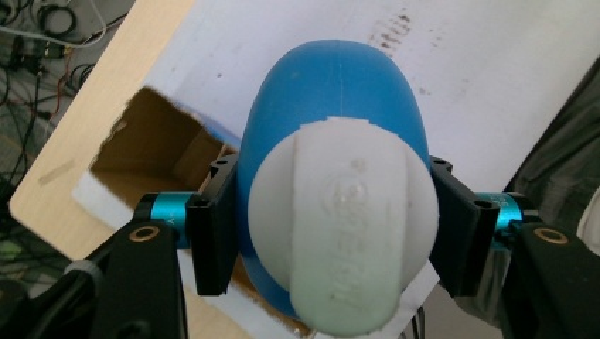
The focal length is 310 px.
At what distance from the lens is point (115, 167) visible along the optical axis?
12.38 inches

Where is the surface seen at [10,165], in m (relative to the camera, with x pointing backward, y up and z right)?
(-1.256, 0.015, -1.192)

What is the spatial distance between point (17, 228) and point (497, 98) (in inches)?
60.35

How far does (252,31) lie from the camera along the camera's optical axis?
0.434 metres

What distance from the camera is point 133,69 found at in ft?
1.531

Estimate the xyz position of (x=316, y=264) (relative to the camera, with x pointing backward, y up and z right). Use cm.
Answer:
(-5.5, -1.7, 0.3)

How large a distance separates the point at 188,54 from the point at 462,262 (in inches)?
17.93

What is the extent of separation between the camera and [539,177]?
0.443 metres

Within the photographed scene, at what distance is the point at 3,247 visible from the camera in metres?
1.141

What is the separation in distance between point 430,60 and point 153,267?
44.5 centimetres

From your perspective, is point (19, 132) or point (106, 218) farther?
point (19, 132)

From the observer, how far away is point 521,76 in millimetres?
407

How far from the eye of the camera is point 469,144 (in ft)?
1.352

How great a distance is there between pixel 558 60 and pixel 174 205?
519mm

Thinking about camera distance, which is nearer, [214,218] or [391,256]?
[391,256]

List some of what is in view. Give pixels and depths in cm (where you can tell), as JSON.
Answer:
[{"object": "blue bottle", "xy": [333, 85]}, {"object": "white cap", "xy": [347, 233], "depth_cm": 5.4}]

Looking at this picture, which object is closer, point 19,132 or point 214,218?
point 214,218

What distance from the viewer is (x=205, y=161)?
0.433 meters
